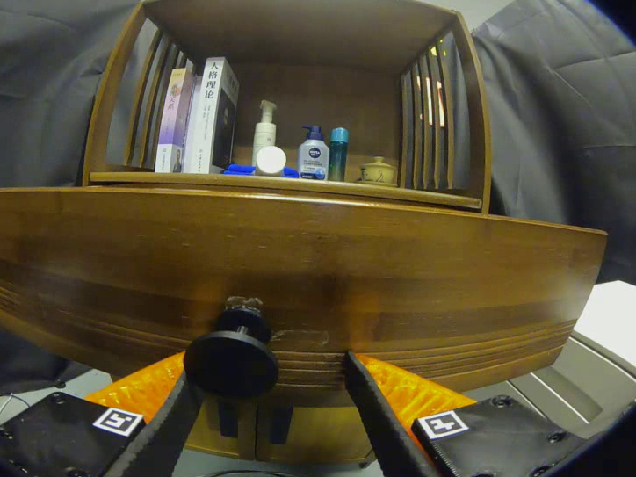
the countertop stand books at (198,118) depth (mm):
423
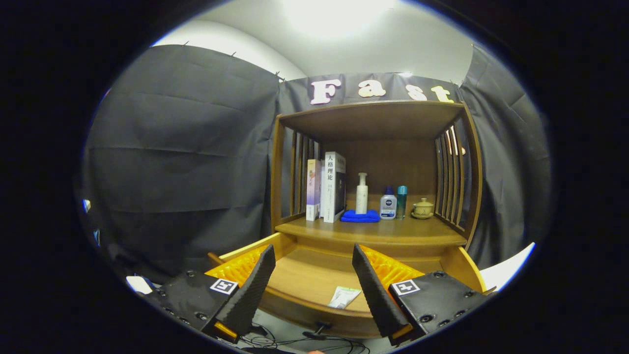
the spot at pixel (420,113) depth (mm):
351
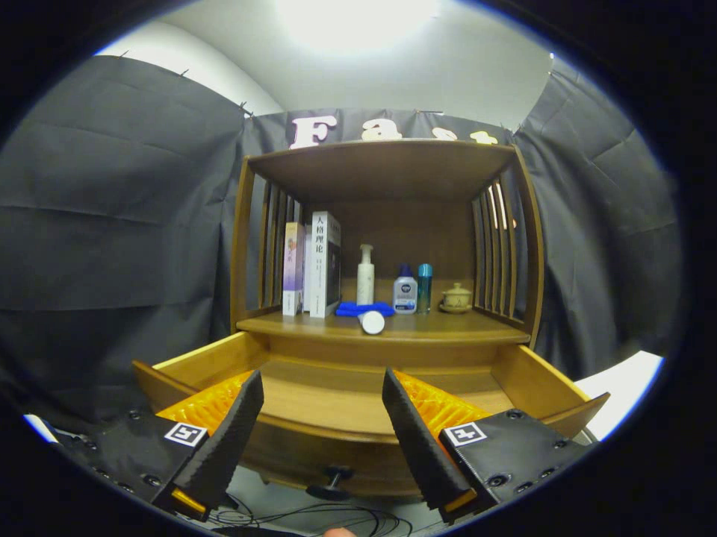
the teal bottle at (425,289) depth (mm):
610
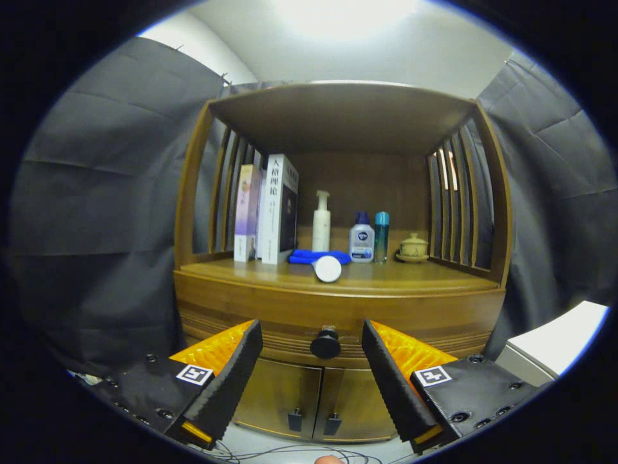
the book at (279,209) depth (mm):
436
